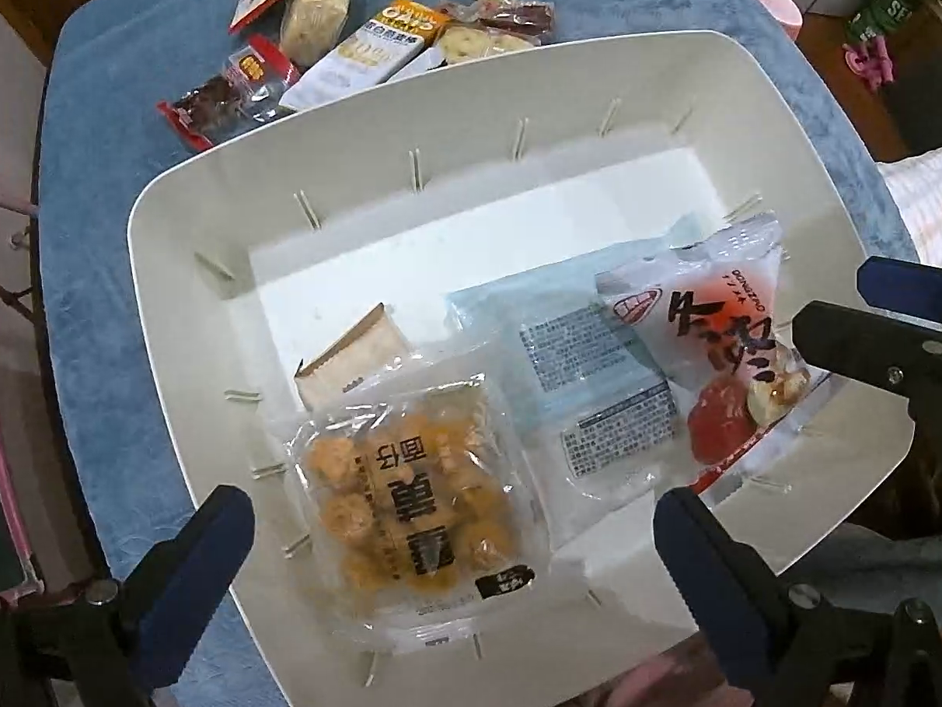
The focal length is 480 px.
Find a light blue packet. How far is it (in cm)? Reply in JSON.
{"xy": [577, 365], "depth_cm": 20.6}
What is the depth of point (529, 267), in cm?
24.4
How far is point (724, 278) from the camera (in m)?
0.171
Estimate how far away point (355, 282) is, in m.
0.240
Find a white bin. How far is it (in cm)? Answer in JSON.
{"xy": [375, 155], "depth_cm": 20.8}
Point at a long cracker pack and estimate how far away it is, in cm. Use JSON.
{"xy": [320, 0], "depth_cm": 20.9}
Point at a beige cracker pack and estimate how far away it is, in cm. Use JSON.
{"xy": [351, 358], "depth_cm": 22.0}
